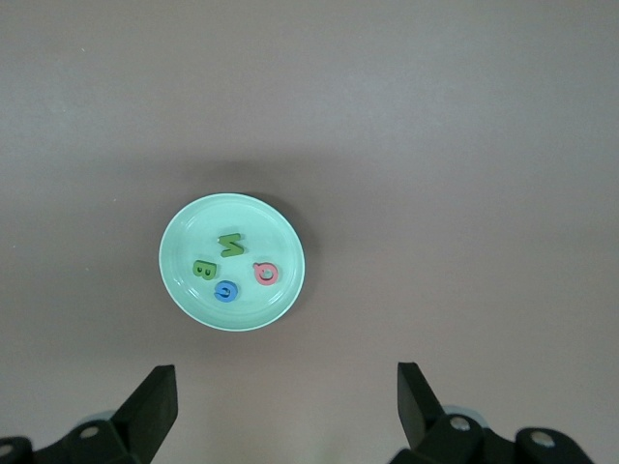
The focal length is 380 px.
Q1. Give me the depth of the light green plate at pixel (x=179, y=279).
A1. 527 millimetres

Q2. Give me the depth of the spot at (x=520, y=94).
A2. 462 millimetres

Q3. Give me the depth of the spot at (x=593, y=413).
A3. 577 millimetres

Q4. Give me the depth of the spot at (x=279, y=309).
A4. 526 millimetres

